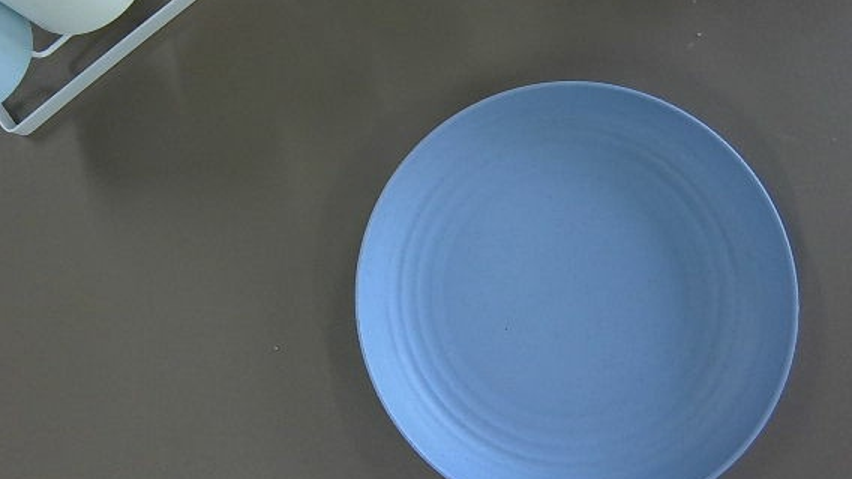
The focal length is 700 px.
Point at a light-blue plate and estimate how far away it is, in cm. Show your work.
Location: (578, 275)
Opposite edges: (357, 302), (797, 302)
Size in the image = 797 − 357 = 440 px
Real size ≈ 22.7 cm
Depth = focal length × real size ÷ size in the image = 700 × 22.7 ÷ 440 = 36.1 cm
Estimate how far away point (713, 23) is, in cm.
39.3
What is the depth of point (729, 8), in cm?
39.3
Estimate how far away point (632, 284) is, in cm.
38.2
